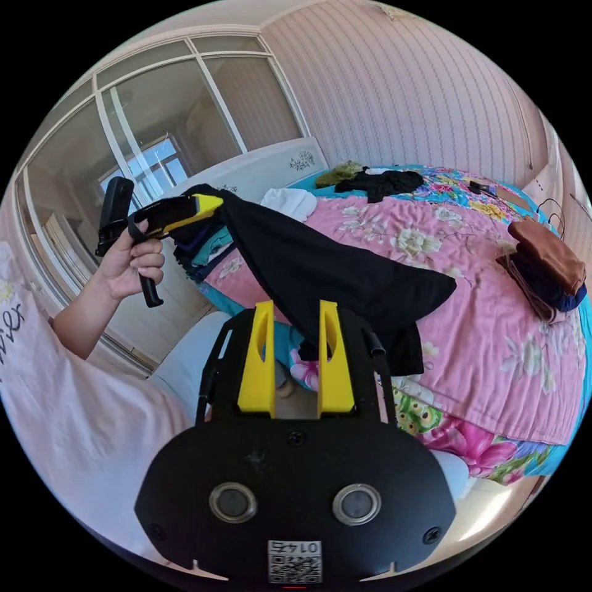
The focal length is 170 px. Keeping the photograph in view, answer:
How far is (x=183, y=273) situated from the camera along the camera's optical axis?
1.33 meters

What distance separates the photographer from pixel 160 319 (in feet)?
4.17

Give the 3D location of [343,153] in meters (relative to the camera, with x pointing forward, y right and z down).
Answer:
(1.661, 0.564, -1.839)

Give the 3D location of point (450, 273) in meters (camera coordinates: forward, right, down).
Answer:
(0.362, 0.418, -0.076)

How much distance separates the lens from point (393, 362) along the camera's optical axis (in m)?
0.29

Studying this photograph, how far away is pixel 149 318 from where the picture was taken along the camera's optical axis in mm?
1197

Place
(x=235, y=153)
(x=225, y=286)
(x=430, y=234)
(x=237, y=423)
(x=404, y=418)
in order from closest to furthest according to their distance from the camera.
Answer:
(x=237, y=423)
(x=404, y=418)
(x=430, y=234)
(x=225, y=286)
(x=235, y=153)

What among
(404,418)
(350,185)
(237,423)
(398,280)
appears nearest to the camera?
(237,423)

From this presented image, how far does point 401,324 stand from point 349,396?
0.31 meters

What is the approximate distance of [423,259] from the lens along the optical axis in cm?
43.4

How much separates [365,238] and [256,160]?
148.1 centimetres

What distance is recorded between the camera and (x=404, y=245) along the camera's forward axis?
0.51 meters

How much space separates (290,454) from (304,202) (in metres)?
0.94

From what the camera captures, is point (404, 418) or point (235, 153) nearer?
point (404, 418)

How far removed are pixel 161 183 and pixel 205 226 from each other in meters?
0.95

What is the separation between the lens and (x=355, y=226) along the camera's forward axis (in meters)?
0.69

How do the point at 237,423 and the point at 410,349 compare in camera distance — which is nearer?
the point at 237,423

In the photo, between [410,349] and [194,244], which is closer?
[410,349]

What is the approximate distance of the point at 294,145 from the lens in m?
1.51

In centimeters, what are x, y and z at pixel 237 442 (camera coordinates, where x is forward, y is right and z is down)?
(4.1, -1.9, 4.4)

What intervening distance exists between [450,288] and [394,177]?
3.440ft

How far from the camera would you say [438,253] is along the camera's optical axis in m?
0.43

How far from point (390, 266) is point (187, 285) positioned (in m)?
1.59
